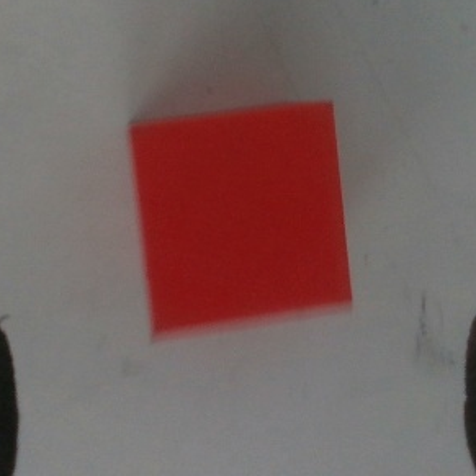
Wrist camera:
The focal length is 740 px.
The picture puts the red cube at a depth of 179 millimeters.
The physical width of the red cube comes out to 50 millimeters.
